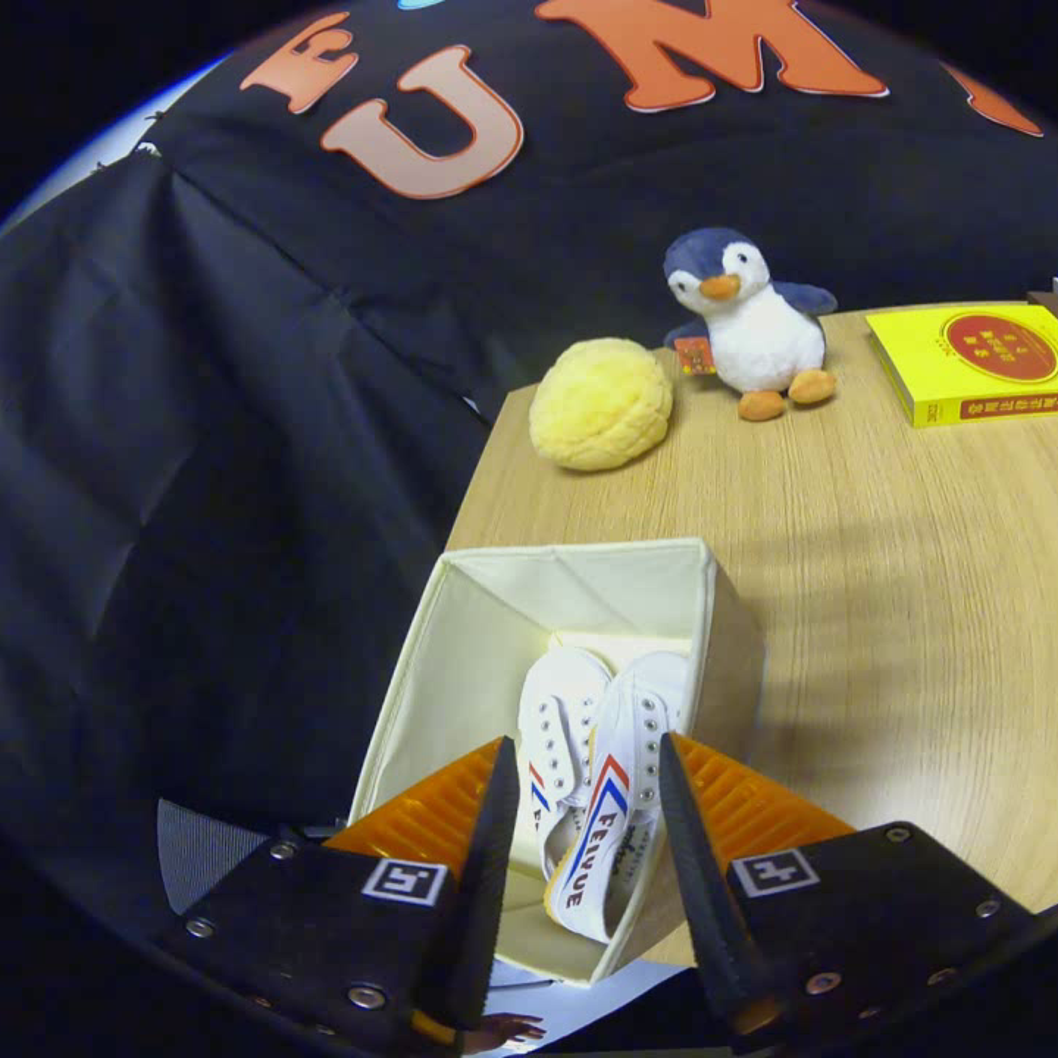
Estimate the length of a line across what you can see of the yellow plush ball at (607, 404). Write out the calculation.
Actual size ≈ 14.7 cm
Edge pixels: (532, 404), (672, 404)
Apparent size = 672 - 532 = 140 px
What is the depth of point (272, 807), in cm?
67.6
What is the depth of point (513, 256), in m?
0.66
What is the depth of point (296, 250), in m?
0.65
